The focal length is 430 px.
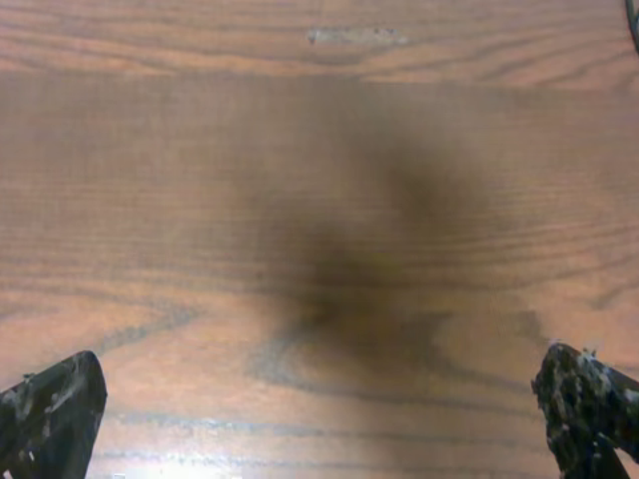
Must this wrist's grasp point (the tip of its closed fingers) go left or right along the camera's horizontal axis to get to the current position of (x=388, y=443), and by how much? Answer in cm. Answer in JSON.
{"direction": "right", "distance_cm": 4.1}

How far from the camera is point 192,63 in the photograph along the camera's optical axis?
0.328 meters

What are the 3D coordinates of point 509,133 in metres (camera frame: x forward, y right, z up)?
(0.329, 0.144, 0.081)

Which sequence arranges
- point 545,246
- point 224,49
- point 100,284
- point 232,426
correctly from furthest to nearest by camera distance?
point 224,49
point 545,246
point 100,284
point 232,426

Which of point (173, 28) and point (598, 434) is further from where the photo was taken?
point (173, 28)

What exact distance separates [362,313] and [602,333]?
6.23 inches

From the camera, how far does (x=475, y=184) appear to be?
31.2 cm

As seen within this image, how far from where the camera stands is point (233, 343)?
26.2 centimetres

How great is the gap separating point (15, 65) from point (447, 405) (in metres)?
0.385

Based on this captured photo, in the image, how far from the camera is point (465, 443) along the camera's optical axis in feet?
0.832

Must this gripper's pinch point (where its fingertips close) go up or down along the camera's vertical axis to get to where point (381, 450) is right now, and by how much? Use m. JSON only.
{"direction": "down", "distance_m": 0.087}

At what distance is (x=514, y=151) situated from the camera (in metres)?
0.325

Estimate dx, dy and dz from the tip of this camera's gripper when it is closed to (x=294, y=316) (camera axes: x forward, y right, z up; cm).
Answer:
(17.6, -1.4, -1.3)

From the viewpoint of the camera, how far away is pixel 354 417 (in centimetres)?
25.4

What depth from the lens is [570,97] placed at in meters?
0.346

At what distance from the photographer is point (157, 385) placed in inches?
9.85

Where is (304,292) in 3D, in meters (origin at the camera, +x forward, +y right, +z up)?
(0.276, -0.010, -0.033)

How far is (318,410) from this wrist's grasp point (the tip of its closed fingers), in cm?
17.1

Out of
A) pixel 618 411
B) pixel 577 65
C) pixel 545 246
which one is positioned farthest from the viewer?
pixel 577 65

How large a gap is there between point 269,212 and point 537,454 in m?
0.221

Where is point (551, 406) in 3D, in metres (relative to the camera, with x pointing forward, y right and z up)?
(0.091, 0.049, -0.035)

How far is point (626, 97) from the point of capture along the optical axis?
0.351 meters

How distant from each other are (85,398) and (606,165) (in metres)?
0.368

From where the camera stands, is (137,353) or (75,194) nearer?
(137,353)

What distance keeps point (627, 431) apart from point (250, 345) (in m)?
0.216

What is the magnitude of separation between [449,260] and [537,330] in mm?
71

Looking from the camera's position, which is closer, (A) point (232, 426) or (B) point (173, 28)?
(A) point (232, 426)
